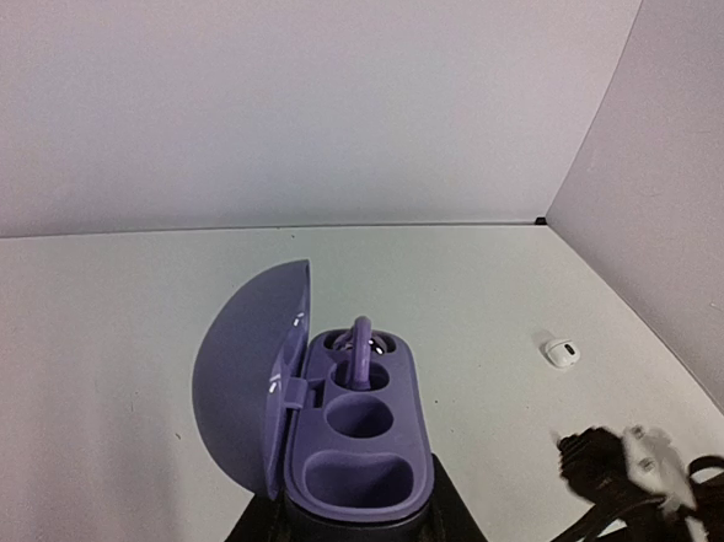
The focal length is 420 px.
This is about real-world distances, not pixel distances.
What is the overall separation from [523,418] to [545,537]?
0.150 m

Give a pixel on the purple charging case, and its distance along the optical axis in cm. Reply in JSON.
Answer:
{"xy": [359, 463], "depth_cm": 7.0}

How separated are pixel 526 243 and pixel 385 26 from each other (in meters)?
0.515

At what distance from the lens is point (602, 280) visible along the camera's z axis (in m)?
0.782

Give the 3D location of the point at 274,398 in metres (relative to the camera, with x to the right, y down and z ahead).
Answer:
(-0.015, 0.023, 0.071)

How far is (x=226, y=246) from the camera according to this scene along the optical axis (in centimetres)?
55.9

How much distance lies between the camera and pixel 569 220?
0.894m

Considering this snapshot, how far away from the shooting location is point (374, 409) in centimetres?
8.3

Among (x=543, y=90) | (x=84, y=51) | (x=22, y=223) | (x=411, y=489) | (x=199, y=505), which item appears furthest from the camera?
(x=543, y=90)

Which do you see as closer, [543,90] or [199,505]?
[199,505]

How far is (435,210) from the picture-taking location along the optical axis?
78.3 centimetres

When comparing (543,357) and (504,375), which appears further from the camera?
(543,357)

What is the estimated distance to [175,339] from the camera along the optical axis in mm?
415

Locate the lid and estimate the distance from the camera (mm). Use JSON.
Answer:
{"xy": [253, 377], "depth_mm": 70}

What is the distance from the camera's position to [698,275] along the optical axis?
0.620 meters

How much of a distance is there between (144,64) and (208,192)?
20.8 centimetres

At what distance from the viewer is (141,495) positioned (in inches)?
10.93

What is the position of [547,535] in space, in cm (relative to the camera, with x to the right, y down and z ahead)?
(18.5, 26.5, 33.2)

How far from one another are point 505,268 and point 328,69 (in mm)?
443
